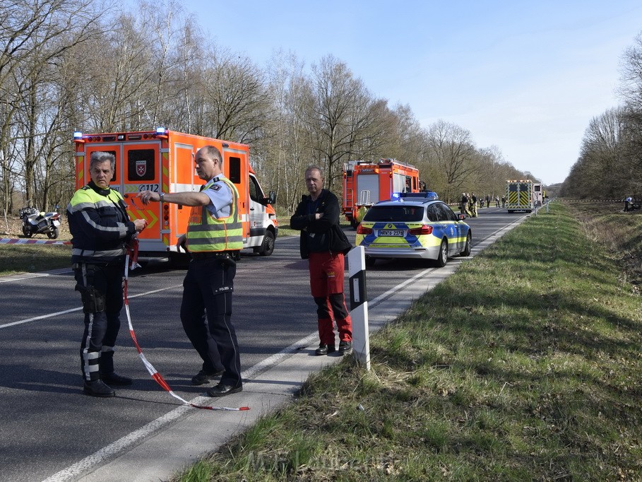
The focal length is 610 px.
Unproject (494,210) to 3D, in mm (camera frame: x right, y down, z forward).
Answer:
(20083, -3570, 71279)

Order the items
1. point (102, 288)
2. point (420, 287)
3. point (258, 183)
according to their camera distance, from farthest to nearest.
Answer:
point (258, 183) → point (420, 287) → point (102, 288)

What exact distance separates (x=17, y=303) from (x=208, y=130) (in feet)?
101

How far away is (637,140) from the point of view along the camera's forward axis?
46.2m

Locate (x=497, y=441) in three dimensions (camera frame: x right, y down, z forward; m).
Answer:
(1.12, 1.27, 3.90)

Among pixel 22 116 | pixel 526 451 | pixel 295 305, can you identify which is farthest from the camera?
pixel 22 116

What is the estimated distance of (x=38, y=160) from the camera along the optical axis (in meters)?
36.9

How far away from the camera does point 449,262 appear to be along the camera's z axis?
15071 millimetres

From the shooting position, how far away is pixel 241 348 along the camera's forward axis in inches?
260

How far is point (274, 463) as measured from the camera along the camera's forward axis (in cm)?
351

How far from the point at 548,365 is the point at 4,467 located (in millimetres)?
4451

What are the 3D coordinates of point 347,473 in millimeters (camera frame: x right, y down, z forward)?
(152, 1316, 3466)

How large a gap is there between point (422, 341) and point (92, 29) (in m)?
25.3

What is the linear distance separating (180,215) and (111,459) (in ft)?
30.3

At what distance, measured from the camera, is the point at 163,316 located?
825cm

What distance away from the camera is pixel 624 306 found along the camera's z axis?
9.15 m

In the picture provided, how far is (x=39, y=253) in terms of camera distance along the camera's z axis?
16770mm

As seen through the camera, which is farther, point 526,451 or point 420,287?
point 420,287

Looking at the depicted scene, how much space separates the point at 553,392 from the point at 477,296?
424cm

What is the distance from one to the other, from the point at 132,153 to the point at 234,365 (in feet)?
28.3

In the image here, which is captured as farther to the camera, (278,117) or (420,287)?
(278,117)

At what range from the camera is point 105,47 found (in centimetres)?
3121

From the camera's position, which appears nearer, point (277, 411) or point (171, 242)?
point (277, 411)
